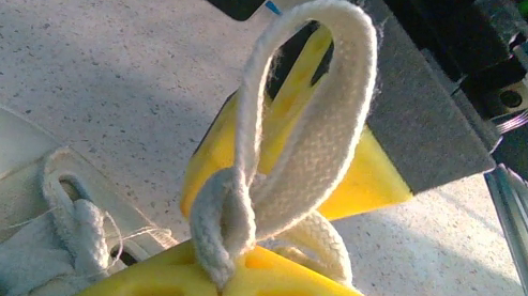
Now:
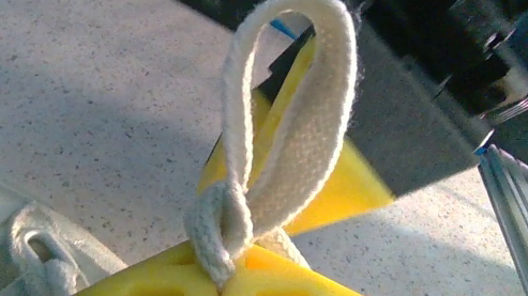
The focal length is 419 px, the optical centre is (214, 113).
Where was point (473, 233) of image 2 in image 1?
[481, 245]
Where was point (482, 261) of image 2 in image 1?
[488, 272]
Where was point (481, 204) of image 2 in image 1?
[489, 219]
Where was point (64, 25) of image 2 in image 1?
[95, 1]
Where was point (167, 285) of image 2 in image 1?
on the gripper
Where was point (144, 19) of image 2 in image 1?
[170, 5]
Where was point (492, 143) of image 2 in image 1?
[501, 162]
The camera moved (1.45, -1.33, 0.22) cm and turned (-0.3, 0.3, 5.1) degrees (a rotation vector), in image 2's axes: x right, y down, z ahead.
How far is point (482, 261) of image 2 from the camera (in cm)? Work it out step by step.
Same point in image 1: (488, 272)
Lens distortion: small
With the camera's turn undone = (488, 272) rotated by (0.3, -0.3, -5.1) degrees = (497, 244)
Disparity in y = 244 − 261 = -17 px
Pixels from centre = 244 − 113 = 131 px
Depth = (focal length × move down − pixels from centre × move ahead) ÷ disparity = (419 × (-1.33) − 131 × 0.22) ÷ (-17) = (-557.27 − 28.82) ÷ (-17) = -586.09 ÷ (-17) = 34.5 cm
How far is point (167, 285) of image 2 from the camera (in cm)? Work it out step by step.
Same point in image 1: it moves with the camera, so can't triangulate
Depth ≈ 7.2 cm
